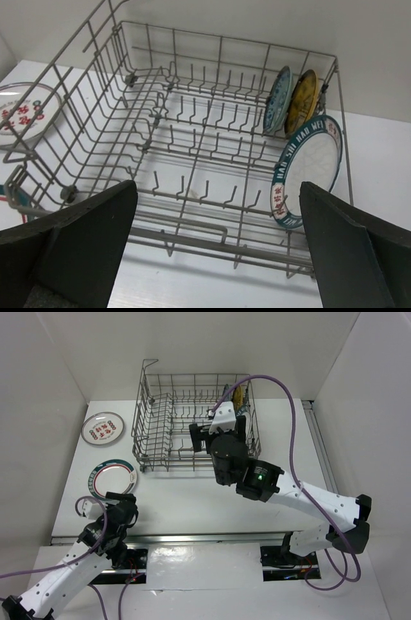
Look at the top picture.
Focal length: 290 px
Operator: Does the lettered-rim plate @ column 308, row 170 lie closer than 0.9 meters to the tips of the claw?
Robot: yes
